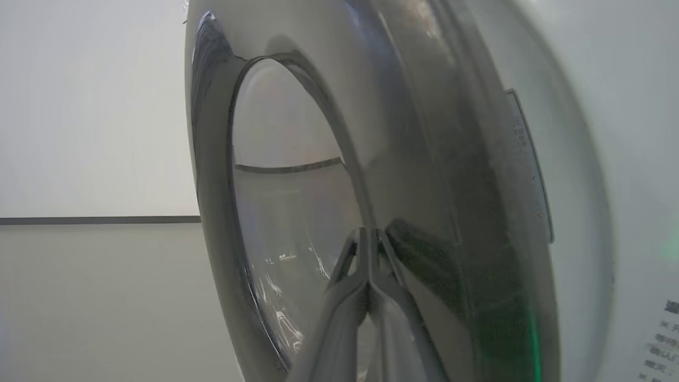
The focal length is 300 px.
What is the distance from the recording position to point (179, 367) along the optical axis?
2.258ft

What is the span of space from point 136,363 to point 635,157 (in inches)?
36.71

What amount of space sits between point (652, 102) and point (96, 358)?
1.020 m

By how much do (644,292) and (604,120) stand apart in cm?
6.9

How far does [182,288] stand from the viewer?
97.8 centimetres

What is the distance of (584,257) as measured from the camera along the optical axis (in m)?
0.125

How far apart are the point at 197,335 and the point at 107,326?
0.812 ft

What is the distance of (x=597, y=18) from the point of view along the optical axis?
0.099 metres

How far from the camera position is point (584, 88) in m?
0.106

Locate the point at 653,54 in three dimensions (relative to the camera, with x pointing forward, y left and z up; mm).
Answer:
(89, -109, 48)

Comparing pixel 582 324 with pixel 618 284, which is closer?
pixel 618 284

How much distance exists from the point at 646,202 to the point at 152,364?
90.4cm

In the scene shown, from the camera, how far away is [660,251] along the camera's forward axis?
0.320ft

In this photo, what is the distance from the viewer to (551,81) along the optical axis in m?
0.118

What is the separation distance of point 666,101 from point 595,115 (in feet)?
0.069

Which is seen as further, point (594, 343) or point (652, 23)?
point (594, 343)

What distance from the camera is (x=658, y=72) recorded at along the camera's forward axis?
8.9 centimetres

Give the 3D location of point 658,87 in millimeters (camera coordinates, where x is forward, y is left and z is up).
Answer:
(90, -111, 36)

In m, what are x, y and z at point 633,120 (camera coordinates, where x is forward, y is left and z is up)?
(0.097, -0.108, 0.026)

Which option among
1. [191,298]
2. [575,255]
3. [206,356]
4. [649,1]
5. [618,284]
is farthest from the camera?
[191,298]

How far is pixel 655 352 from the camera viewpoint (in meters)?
0.103

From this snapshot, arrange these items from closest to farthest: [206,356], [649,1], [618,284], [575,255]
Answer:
[649,1]
[618,284]
[575,255]
[206,356]
